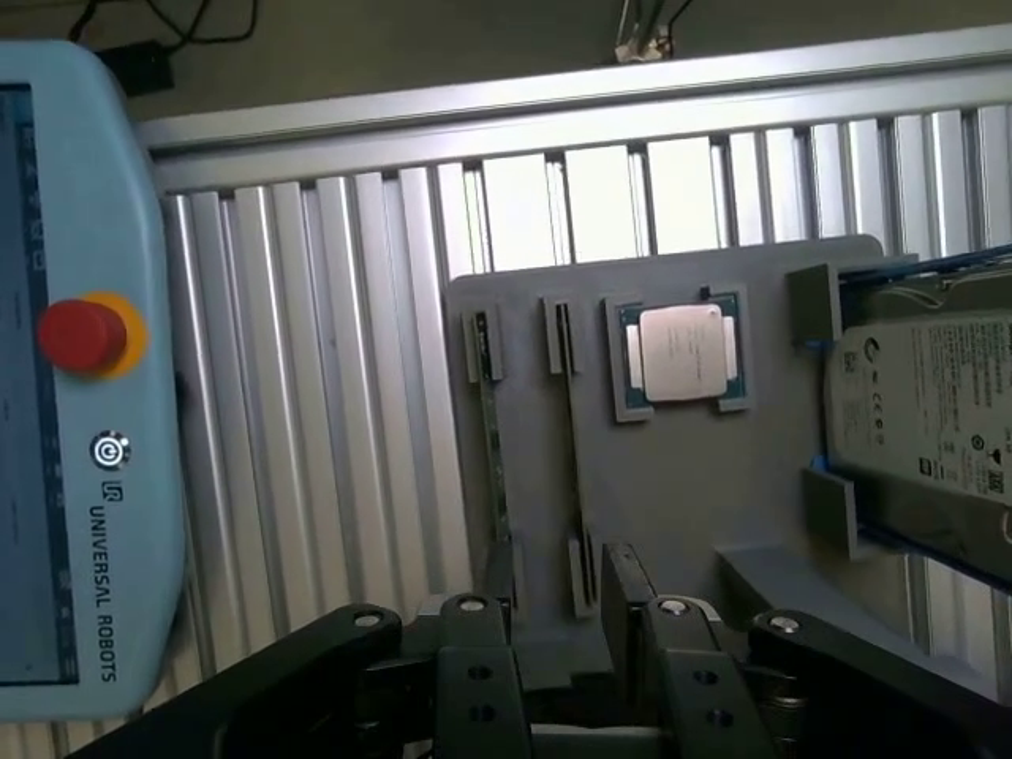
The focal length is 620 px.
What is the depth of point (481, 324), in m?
0.277
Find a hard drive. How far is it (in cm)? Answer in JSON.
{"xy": [933, 421], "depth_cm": 21.7}
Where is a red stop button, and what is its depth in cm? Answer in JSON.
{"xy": [78, 334], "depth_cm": 24.5}
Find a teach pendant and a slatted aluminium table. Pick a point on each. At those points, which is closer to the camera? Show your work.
Teach pendant: at (78, 381), depth ≈ 26.5 cm
Slatted aluminium table: at (317, 394), depth ≈ 30.8 cm
Comparison: 26.5 < 30.8
Answer: teach pendant
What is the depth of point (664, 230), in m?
0.300
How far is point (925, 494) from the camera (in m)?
0.225
